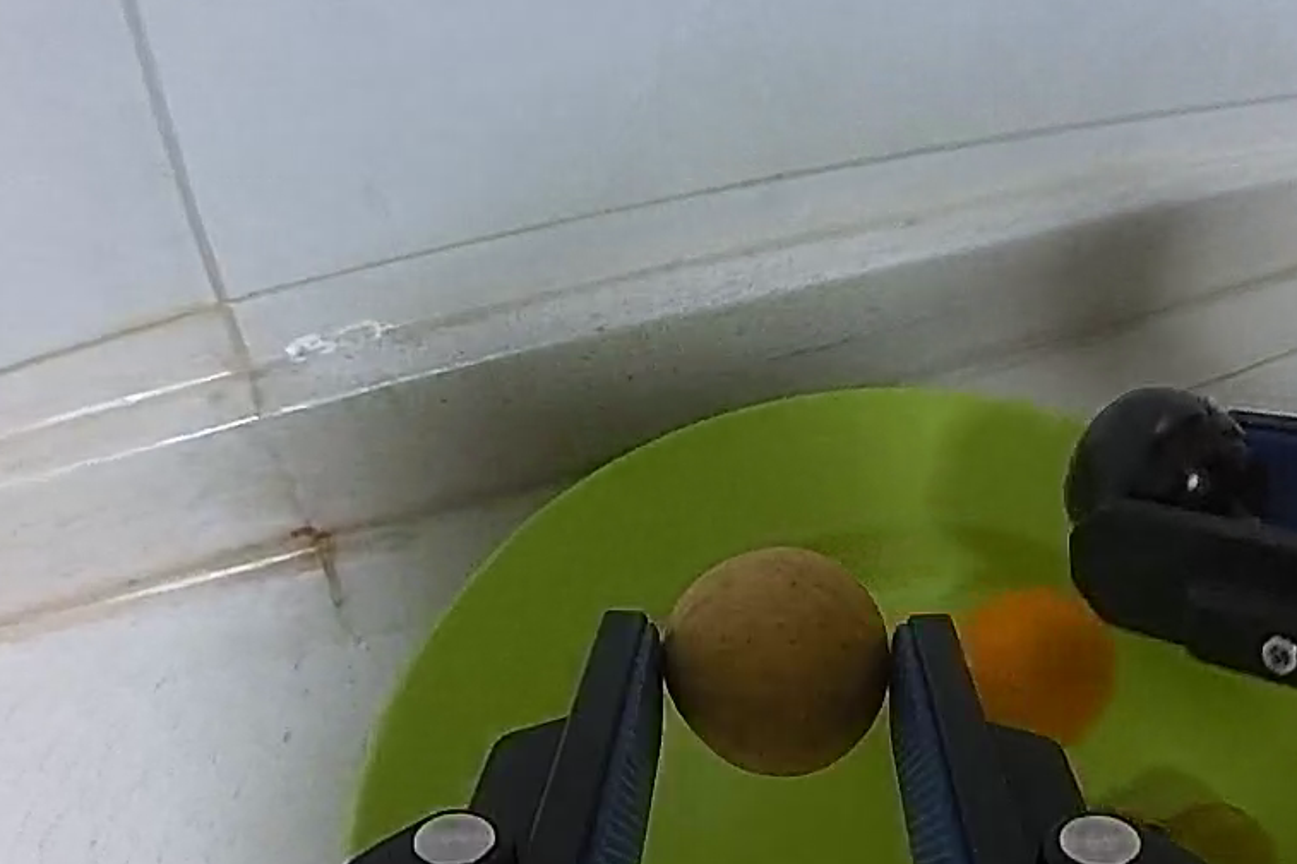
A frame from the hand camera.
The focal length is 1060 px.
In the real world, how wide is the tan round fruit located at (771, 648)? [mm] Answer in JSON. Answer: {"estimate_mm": 25}
